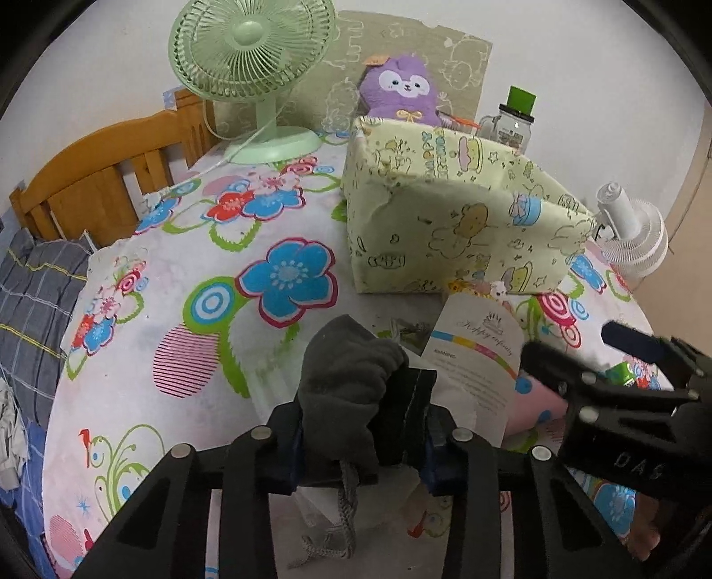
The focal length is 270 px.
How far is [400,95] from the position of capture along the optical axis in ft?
1.146

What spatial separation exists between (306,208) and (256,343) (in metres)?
0.172

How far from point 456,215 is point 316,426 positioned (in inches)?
5.08

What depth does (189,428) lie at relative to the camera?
13.4 cm

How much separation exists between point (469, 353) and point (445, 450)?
0.079m

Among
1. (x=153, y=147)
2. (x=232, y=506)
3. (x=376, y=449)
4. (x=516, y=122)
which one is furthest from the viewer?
(x=153, y=147)

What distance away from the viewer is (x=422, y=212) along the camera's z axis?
0.140 metres

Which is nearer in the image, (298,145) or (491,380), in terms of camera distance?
(491,380)

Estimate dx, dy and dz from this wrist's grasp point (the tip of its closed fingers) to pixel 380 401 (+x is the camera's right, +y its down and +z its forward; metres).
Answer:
(0.008, -0.004, -0.040)

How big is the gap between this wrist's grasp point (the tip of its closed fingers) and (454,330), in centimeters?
6.2

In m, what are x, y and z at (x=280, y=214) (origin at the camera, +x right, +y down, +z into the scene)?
(-0.084, -0.104, 0.272)

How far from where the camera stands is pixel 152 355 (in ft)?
0.524

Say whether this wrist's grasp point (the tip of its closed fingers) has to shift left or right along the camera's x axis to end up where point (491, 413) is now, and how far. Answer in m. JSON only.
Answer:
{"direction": "right", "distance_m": 0.075}

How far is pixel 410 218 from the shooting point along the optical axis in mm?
144

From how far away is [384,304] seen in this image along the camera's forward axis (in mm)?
205

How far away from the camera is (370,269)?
18.4cm

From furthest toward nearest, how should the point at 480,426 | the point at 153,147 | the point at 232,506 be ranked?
the point at 153,147 → the point at 480,426 → the point at 232,506

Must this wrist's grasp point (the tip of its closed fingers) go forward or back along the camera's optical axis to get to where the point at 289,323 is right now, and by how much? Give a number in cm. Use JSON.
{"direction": "forward", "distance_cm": 5.8}

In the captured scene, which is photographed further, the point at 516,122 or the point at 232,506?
the point at 516,122

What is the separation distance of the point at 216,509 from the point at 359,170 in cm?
22.1

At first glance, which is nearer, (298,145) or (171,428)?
(171,428)

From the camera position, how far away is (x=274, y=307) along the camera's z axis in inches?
7.73

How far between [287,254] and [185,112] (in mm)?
468

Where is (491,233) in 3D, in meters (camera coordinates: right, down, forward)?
(0.085, -0.050, 0.156)

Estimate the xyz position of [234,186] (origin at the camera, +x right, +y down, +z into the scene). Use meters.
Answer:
(-0.166, -0.168, 0.313)

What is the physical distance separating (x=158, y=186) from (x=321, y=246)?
0.569 meters

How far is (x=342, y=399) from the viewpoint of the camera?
8.7 centimetres
